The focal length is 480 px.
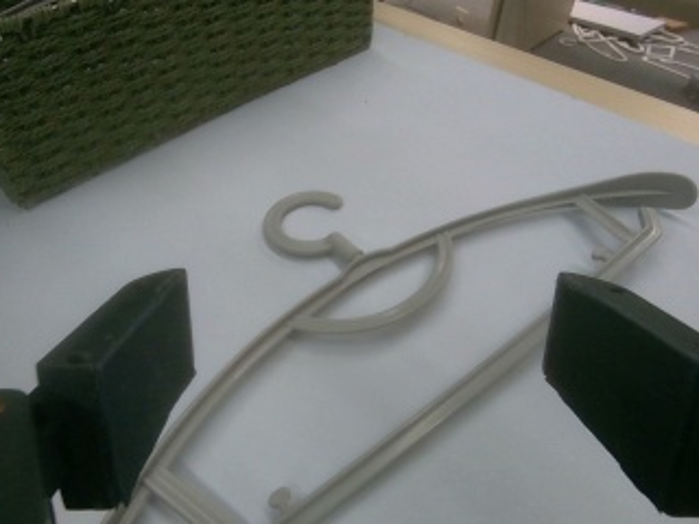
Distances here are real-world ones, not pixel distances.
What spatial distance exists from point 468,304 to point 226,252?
0.156 m

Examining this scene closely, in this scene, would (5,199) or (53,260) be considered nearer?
(53,260)

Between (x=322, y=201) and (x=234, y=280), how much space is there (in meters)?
0.089

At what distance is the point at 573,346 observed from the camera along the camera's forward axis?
93 mm

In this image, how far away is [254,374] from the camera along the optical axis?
251 mm

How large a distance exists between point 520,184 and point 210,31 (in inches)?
10.49

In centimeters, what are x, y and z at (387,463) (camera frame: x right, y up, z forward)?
(1.7, -9.2, 21.6)

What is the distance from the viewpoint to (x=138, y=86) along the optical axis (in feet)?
1.133

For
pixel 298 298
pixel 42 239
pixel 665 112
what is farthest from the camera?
pixel 665 112

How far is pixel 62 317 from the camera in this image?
0.896ft

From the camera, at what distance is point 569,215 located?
13.31 inches

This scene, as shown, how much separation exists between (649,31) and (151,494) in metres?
2.531

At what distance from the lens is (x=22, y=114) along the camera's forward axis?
29.8cm

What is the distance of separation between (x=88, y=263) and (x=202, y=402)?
13.8 centimetres

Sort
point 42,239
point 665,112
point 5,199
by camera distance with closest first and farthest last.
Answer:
1. point 42,239
2. point 5,199
3. point 665,112

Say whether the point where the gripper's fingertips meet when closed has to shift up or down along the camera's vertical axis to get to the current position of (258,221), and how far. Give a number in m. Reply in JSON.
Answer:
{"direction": "up", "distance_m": 0.035}

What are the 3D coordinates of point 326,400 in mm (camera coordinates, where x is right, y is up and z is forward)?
(-12, -71, 242)

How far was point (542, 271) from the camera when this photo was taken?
30.3 centimetres

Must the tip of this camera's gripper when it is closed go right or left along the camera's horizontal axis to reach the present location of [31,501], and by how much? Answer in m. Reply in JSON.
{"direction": "left", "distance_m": 0.035}

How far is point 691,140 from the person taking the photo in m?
0.433

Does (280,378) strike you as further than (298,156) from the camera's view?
No

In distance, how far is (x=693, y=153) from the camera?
0.387 metres

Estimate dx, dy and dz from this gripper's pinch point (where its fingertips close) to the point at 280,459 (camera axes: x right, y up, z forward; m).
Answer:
(-0.035, -0.086, 0.109)

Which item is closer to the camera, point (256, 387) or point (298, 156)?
point (256, 387)

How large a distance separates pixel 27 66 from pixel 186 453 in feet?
0.838

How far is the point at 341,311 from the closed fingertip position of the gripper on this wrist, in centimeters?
16.8

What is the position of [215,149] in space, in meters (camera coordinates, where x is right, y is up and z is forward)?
(-0.110, 0.092, 0.384)
